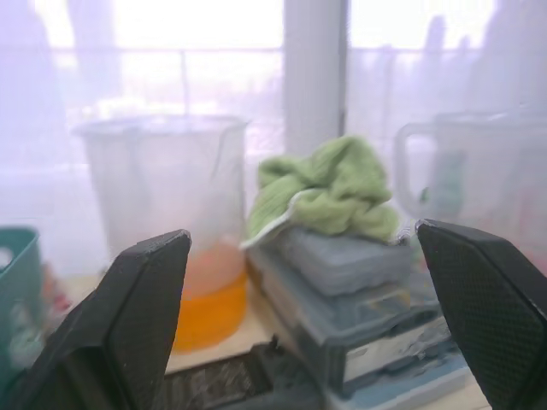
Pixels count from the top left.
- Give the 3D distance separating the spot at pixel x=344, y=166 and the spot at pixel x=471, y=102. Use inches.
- Close to 23.9 inches.
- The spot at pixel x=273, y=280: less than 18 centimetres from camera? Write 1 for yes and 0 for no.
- 0
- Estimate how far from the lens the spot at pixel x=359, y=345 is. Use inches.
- Somewhere near 12.1 inches.
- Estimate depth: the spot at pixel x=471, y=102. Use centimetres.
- 77.4 centimetres, roughly.
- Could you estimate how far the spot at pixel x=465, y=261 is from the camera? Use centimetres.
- 7.8 centimetres or so.
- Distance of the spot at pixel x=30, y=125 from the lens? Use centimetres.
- 55.1 centimetres or so.
